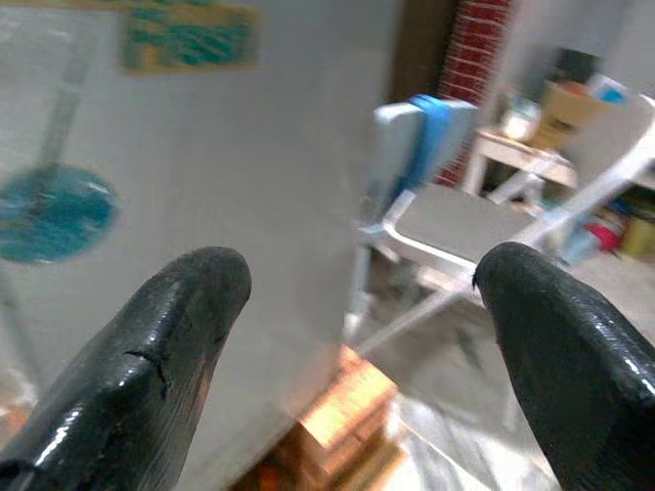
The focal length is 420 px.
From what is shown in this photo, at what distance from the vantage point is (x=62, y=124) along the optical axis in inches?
9.58

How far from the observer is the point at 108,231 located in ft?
0.975

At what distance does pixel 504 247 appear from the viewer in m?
0.099

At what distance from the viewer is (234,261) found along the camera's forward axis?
0.317 ft

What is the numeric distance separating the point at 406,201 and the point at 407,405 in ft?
1.666

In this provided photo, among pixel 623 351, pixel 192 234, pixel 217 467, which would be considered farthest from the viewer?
pixel 217 467

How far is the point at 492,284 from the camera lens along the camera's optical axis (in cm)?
9.7

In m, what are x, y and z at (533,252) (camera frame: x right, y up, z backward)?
(0.046, -0.003, -0.091)

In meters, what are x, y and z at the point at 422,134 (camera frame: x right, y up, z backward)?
(0.234, 0.254, -1.010)

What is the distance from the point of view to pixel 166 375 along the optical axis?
0.207 feet

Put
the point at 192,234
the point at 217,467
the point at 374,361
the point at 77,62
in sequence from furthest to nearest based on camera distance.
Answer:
the point at 374,361 > the point at 217,467 > the point at 192,234 > the point at 77,62

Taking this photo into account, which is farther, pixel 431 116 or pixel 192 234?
pixel 431 116

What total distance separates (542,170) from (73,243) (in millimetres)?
1056

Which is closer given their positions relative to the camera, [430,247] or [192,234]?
[192,234]

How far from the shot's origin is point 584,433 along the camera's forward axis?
0.213 feet

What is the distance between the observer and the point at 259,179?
40.0 centimetres

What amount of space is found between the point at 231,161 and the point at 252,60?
0.084 metres

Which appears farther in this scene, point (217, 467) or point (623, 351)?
point (217, 467)

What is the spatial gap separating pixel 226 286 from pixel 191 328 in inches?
0.73

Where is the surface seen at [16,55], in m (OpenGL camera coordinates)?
(-0.158, 0.094, -0.214)

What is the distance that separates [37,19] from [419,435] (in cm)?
101.4

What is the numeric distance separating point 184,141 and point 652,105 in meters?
0.869

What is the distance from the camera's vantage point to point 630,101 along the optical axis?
0.856 meters
